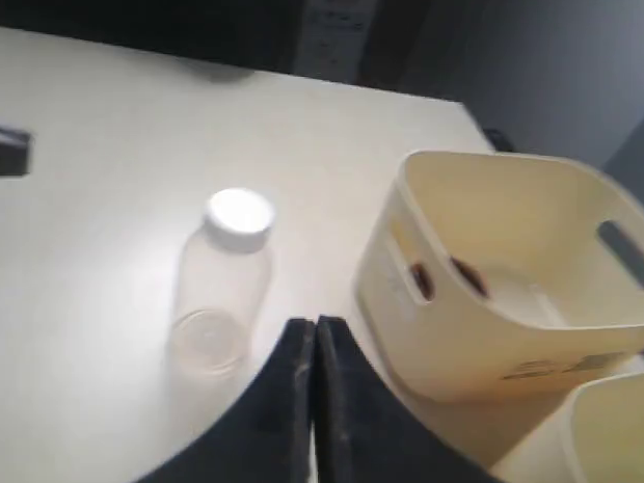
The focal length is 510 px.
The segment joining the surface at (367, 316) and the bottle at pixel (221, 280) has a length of 19.0 cm.
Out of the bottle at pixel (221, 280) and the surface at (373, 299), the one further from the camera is the surface at (373, 299).
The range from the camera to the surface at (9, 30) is 61.5 cm.
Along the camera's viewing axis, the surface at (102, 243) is 44.5 cm out.
